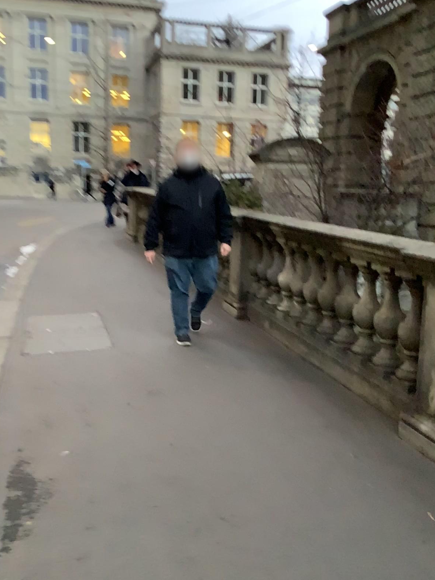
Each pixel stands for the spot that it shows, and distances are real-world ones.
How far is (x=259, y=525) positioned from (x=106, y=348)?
270cm

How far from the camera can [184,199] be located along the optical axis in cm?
485

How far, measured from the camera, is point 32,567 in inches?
86.2

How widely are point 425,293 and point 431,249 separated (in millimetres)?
250

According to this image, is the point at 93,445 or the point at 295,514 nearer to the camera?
the point at 295,514

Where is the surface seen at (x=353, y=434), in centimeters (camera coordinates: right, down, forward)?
(77, 81, 331)

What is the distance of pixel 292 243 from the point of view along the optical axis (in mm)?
4925

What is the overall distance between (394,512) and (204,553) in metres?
0.87

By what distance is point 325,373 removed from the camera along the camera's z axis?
4289 millimetres

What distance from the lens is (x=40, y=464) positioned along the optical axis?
9.58 feet

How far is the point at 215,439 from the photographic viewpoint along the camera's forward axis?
10.6 ft

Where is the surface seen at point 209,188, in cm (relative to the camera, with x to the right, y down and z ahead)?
(-7, -86, 493)

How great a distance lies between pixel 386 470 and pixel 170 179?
295 cm

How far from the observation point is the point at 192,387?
4.00m

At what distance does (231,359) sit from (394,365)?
1421mm

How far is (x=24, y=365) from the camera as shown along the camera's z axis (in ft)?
14.6

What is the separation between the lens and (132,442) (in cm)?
317

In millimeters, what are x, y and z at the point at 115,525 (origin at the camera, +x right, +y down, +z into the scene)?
(-427, 985, 2439)

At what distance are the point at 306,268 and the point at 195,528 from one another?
106 inches
